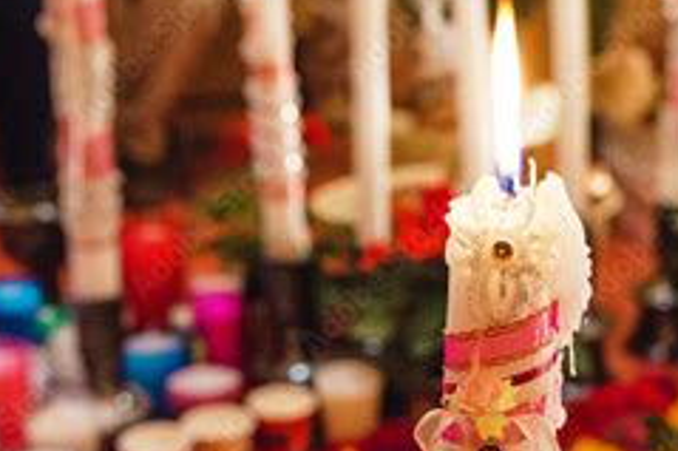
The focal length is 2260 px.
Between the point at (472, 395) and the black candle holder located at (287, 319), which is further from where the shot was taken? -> the black candle holder located at (287, 319)
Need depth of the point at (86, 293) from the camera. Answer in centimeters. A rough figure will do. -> 149 centimetres
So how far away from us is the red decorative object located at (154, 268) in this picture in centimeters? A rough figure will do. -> 162 centimetres
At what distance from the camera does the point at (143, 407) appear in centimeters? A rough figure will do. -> 150 centimetres
